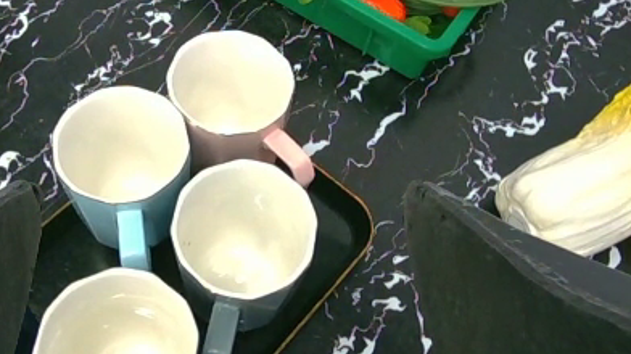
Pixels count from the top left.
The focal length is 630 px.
Input: In the picture, is the pink-handled cup at [230, 81] further left or further right than the light blue cup at [119, 140]?
Output: right
Input: If the light blue cup at [119, 140] were slid to the pink-handled cup at [230, 81], which way would it move in the image, down or up?
Output: up
Input: Does the light blue cup at [119, 140] come in narrower than 5 inches? True or false?
Output: true
